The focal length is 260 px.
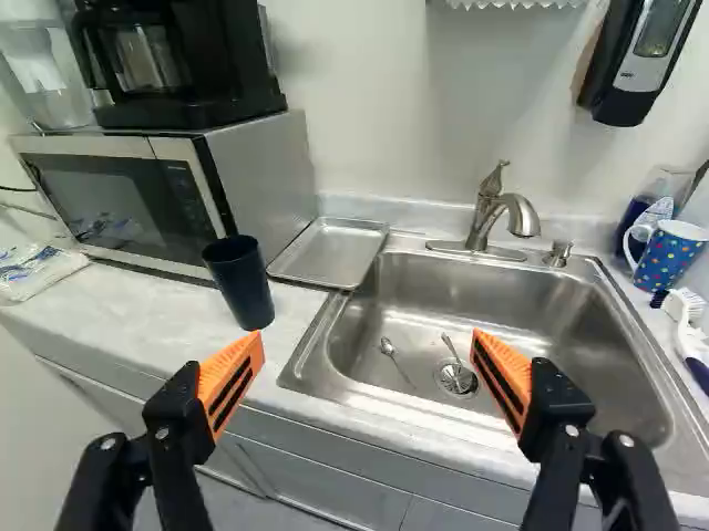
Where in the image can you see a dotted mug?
(668,256)

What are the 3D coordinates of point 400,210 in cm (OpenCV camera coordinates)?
(10.6, -20.0, 79.9)

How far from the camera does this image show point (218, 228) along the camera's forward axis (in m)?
0.483

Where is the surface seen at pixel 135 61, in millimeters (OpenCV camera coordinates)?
(-426, -401, 470)

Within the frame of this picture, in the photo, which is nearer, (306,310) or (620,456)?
(620,456)

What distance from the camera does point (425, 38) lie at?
1.885 ft

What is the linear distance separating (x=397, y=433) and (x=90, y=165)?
713 millimetres

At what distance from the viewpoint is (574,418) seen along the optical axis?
10.7 centimetres

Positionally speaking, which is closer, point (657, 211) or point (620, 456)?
point (620, 456)

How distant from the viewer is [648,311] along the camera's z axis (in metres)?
0.533

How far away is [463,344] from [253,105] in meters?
0.762

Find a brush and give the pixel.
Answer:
(689, 339)

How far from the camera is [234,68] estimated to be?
0.478 m

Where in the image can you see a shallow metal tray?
(330, 253)

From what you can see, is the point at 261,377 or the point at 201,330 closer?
the point at 261,377

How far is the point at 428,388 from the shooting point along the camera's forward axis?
644 millimetres

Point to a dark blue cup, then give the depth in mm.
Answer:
[240, 281], 435 mm

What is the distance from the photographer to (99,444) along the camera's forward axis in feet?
0.322

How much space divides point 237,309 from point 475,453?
0.432 metres

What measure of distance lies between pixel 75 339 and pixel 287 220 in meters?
0.487

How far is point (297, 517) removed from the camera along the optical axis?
93.4 centimetres
